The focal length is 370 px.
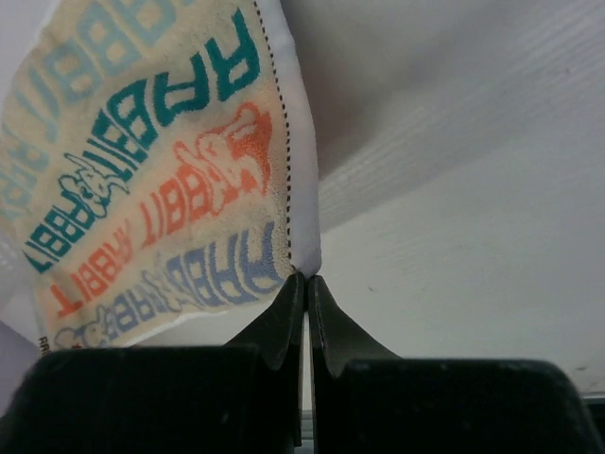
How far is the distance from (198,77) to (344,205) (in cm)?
12.4

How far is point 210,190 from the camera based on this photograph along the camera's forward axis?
22.6 centimetres

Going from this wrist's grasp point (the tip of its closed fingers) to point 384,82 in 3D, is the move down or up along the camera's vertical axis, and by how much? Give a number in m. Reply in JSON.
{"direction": "up", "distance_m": 0.099}

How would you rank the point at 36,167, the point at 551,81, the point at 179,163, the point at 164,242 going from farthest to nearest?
the point at 36,167
the point at 164,242
the point at 179,163
the point at 551,81

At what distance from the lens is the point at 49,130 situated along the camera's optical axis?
0.270 metres

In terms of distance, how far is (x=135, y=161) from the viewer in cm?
24.5

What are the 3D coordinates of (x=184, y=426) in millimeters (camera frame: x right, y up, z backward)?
(-10, -16, -30)

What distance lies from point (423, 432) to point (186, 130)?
219 millimetres

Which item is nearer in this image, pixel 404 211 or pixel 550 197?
pixel 550 197

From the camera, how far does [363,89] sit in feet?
0.678

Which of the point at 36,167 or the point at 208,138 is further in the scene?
the point at 36,167

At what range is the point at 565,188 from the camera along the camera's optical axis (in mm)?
203

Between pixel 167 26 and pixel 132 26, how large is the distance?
0.027 m

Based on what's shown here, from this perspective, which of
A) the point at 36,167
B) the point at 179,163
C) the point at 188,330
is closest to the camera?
the point at 179,163

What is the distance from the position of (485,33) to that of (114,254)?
286mm

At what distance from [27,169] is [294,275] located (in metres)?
0.279

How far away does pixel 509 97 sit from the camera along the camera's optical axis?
0.184 metres

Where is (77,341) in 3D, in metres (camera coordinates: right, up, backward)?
(-0.220, -0.103, -0.349)

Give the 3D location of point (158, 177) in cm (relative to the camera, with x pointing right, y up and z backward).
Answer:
(-9.9, 3.6, -24.3)

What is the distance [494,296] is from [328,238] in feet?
0.422

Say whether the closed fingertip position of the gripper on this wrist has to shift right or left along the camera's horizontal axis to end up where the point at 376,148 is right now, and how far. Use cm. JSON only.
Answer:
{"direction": "right", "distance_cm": 4.2}

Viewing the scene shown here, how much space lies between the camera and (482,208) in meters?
0.228

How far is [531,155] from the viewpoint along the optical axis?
7.79 inches

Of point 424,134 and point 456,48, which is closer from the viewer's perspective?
point 456,48

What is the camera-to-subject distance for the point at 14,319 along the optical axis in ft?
2.367

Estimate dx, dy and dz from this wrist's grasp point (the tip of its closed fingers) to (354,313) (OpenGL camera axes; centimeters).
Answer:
(4.1, -5.5, -18.7)

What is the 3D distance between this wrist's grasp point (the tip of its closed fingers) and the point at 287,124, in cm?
8.3
